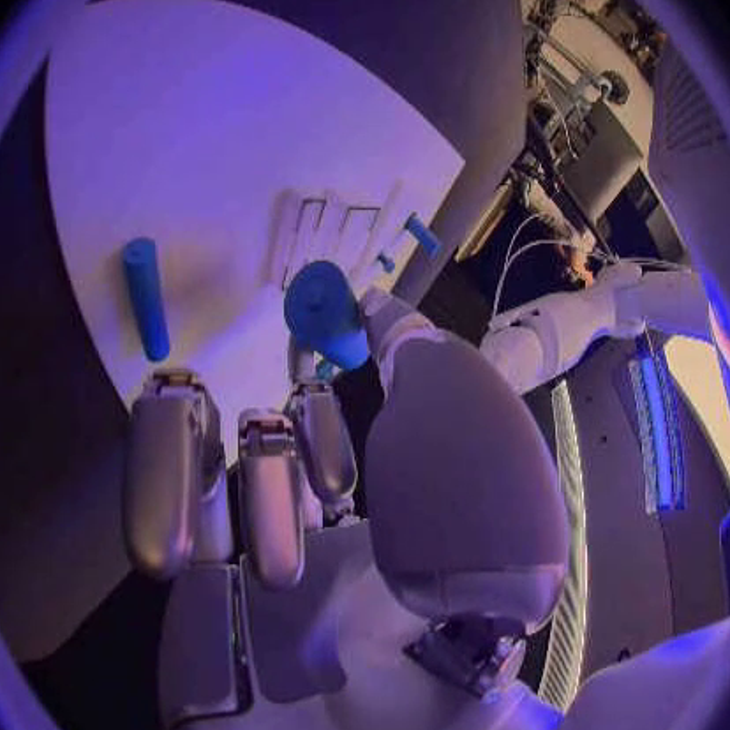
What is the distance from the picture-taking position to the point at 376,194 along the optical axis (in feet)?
0.594

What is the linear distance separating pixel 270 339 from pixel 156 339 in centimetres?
12.0

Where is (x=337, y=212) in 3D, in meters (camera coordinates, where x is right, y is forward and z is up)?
(-0.017, 0.138, 0.077)

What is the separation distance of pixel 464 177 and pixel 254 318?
34.6cm

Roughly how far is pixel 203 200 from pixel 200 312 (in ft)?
0.182

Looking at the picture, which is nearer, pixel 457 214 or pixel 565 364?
pixel 565 364

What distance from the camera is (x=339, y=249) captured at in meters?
0.168

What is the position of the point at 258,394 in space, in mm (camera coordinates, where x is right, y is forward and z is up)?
(-120, 249, -25)

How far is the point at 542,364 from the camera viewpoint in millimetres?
294

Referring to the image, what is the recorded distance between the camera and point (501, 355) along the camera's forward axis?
29.3 cm

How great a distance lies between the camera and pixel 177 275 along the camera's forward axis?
90mm

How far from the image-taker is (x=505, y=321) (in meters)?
0.332

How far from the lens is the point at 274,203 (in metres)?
0.114

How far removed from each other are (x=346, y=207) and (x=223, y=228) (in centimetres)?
7.4

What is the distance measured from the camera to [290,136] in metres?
0.093

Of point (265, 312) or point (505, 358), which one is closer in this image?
point (265, 312)

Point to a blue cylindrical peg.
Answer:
(147, 298)

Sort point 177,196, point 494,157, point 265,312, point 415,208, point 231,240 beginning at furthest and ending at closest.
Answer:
point 494,157
point 415,208
point 265,312
point 231,240
point 177,196
